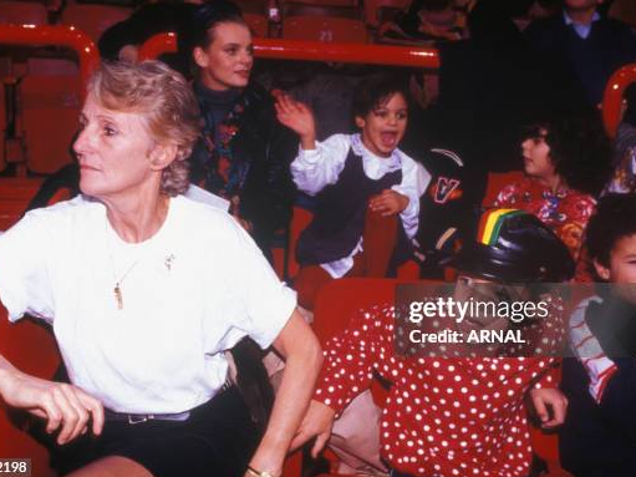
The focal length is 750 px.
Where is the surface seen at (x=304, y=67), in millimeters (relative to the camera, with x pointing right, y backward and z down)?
(-60, -3312, -753)

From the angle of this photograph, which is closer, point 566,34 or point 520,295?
point 520,295

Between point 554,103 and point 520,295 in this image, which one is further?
point 554,103

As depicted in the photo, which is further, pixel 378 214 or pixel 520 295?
pixel 378 214

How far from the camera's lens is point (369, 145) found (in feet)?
7.84

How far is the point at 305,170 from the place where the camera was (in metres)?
2.27

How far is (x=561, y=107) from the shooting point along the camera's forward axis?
235 centimetres

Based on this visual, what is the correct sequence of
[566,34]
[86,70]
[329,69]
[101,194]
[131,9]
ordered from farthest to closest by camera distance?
[131,9] > [329,69] > [566,34] > [86,70] > [101,194]

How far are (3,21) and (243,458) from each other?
3.48 metres

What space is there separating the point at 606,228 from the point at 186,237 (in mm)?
986

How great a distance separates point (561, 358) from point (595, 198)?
80 cm

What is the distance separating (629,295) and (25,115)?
10.3 feet

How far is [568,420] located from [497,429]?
0.16 metres

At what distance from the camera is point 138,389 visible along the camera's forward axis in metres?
1.45

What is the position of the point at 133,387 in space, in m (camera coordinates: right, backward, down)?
(-0.36, -1.45, 0.29)

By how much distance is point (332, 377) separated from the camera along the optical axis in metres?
1.55

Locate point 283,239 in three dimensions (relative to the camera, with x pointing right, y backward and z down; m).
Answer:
(-0.12, -2.50, 0.00)

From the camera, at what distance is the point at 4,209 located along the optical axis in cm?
227

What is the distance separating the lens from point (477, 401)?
151 cm

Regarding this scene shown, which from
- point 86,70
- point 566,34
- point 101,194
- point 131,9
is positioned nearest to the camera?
point 101,194

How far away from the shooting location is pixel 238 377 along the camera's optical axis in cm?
159

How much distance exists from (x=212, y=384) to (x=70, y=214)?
17.3 inches

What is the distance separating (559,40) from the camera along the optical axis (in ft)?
9.59
